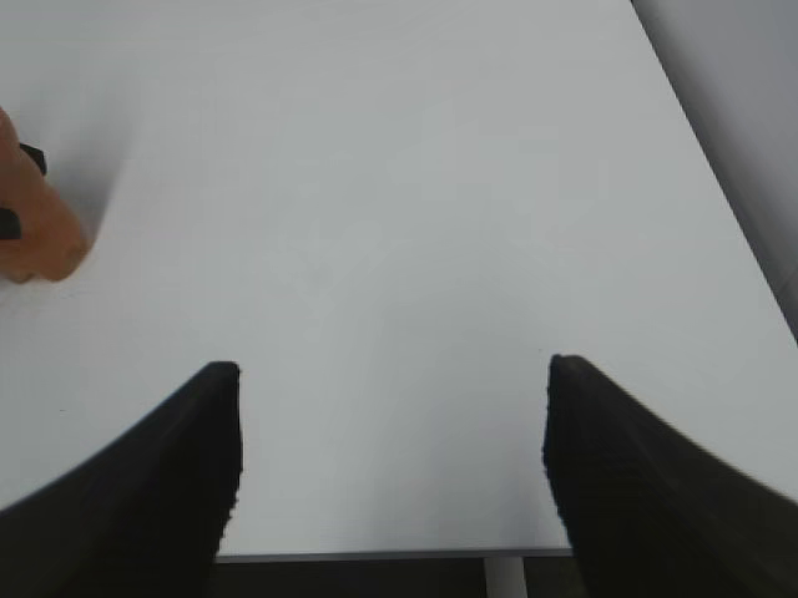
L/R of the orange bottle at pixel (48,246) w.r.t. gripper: Left
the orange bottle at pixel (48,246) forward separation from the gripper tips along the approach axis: 31 centimeters
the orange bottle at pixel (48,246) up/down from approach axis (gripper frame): 8 centimeters down
